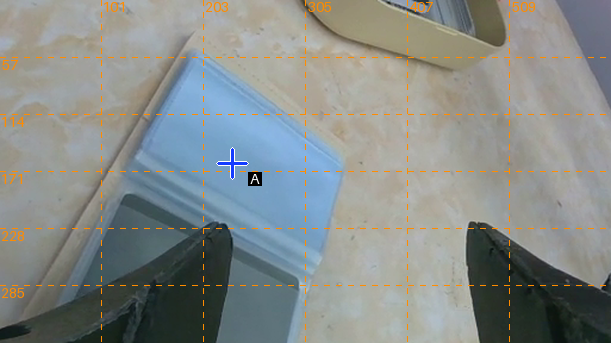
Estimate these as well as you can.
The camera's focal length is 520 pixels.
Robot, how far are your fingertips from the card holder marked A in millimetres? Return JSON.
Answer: {"answer_mm": 96}
